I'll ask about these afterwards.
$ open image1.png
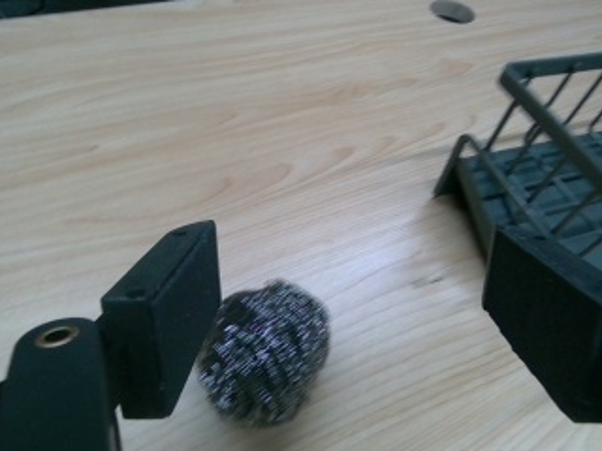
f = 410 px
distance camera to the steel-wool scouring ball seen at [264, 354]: 15.9 cm
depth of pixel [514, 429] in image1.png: 19.7 cm
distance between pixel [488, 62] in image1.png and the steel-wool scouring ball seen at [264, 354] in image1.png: 36.0 cm
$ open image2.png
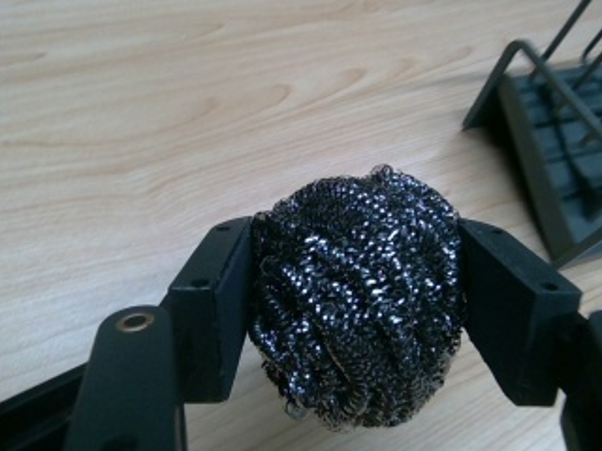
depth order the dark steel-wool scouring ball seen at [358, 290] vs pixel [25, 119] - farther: pixel [25, 119]
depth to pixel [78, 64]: 22.1 cm
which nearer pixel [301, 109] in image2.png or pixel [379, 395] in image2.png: pixel [379, 395] in image2.png
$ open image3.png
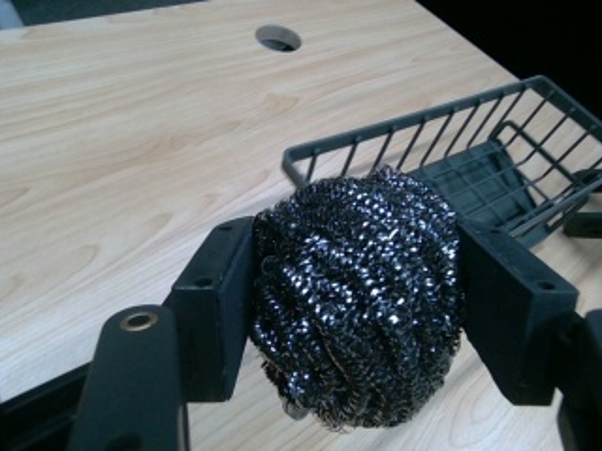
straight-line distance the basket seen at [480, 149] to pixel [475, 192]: 5.9 cm
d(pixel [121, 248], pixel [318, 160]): 16.8 cm
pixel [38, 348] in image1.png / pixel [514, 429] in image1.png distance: 21.4 cm
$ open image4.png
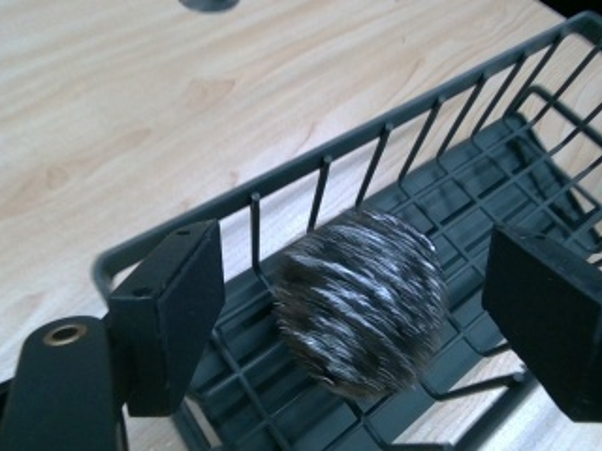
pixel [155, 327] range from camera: 6.9 cm
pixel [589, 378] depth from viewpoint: 6.7 cm
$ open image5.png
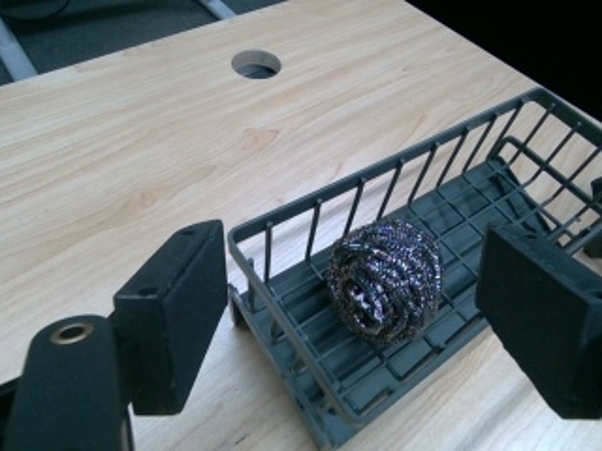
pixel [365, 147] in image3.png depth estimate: 36.6 cm
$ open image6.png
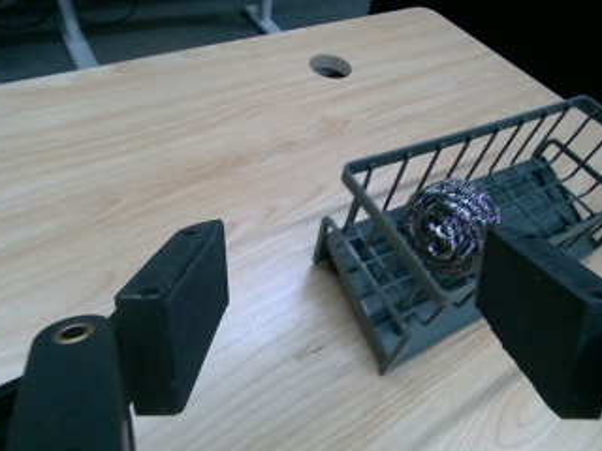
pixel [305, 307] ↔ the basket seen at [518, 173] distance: 20.9 cm
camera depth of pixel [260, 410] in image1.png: 15.8 cm
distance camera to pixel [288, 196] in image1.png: 27.0 cm
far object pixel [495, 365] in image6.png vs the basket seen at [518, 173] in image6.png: the basket seen at [518, 173] in image6.png
